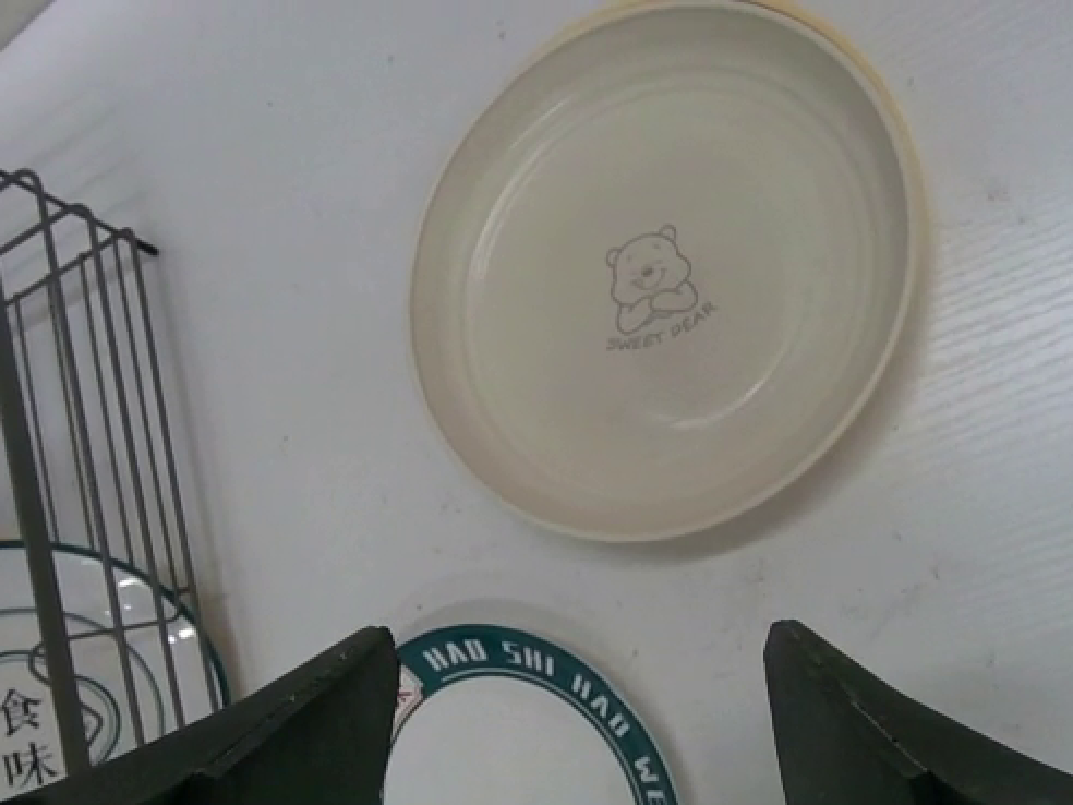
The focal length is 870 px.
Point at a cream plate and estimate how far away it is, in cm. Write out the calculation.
Position in the image: (666, 267)
Endpoints: (475, 474), (858, 61)
Apparent span = sqrt((858 - 475)^2 + (474 - 61)^2) = 563 px
True span: about 19.8 cm
Depth = focal length * true span / apparent span = 870 * 19.8 / 563 = 30.6 cm
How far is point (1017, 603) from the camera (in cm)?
28.9
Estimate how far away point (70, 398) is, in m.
0.489
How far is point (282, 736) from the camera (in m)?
0.097
